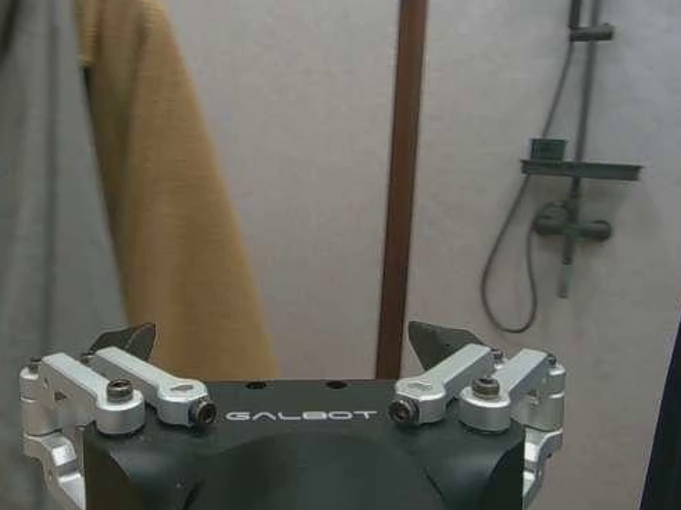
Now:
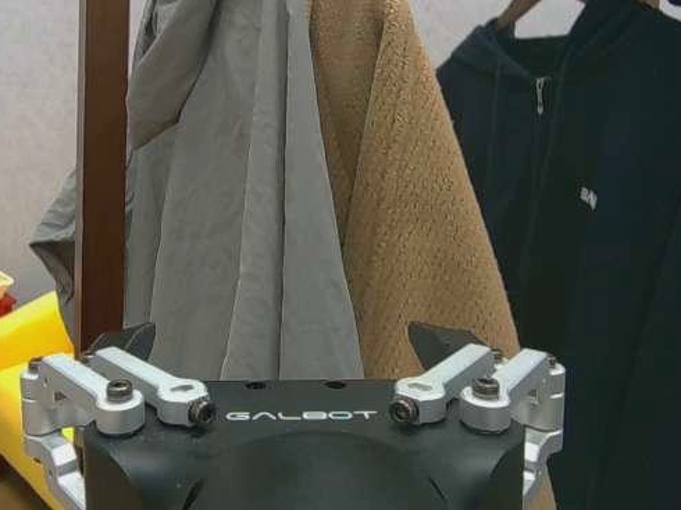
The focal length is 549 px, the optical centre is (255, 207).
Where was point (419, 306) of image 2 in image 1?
[174, 262]
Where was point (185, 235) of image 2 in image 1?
out of view
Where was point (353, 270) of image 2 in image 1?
[126, 237]
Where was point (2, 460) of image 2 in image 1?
out of view
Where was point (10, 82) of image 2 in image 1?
out of view
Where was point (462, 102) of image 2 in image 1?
hidden
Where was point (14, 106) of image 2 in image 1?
out of view
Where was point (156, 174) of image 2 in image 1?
out of view
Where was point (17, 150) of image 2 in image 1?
out of view
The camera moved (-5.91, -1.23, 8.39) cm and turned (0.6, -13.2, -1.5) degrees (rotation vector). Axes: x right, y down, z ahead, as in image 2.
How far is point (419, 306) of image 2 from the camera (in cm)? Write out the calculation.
Same point in image 1: (174, 262)
Lens distortion: small
Corrected for the turn = (174, 262) rotated by (-0.6, 13.2, 1.5) degrees = (300, 267)
Shift in x = 300 - 419 = -119 px
Pixels from centre = 300 - 255 = 45 px
Depth = (focal length * move right - pixels from centre * move ahead) / shift = (549 * (-5.91) - 45 * 8.39) / (-119) = (-3244.59 - 377.55) / (-119) = -3622.14 / (-119) = 30.4 cm
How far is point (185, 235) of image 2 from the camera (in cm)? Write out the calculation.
Same point in image 1: out of view, so can't triangulate
Depth ~ 40.2 cm
